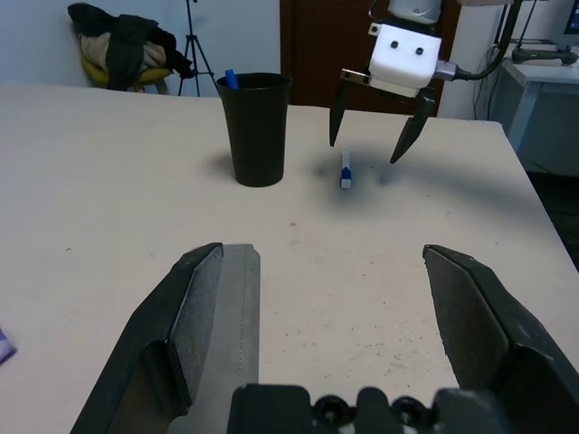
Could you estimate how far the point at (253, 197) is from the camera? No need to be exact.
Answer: around 39cm
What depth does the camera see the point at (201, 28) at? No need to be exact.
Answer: around 204cm
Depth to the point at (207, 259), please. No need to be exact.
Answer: around 10cm
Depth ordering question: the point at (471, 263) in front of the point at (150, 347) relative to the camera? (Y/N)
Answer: N
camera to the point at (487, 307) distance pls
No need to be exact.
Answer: around 8cm
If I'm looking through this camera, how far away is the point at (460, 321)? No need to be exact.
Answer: around 9cm
